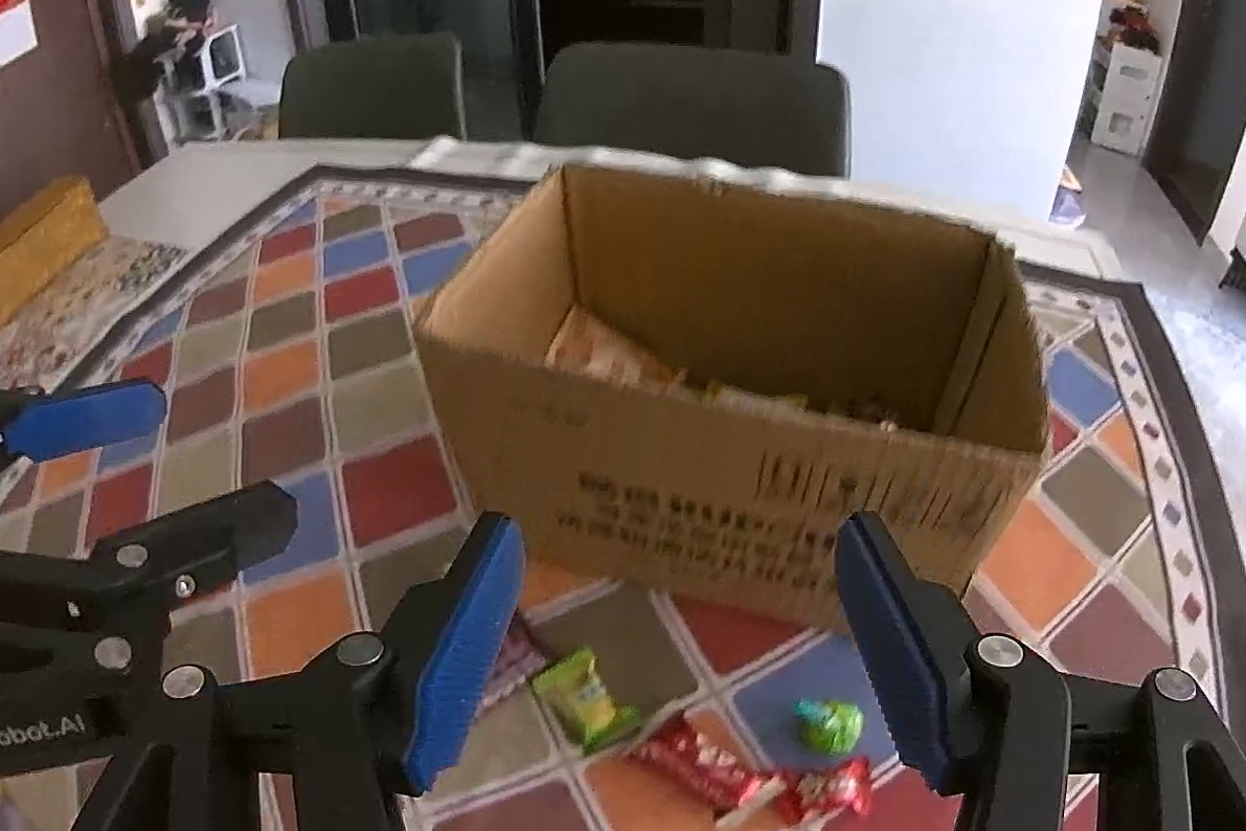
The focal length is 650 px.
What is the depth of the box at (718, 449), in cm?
31.1
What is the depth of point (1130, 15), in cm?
248.4
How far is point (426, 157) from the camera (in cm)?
72.4
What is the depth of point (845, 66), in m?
1.259
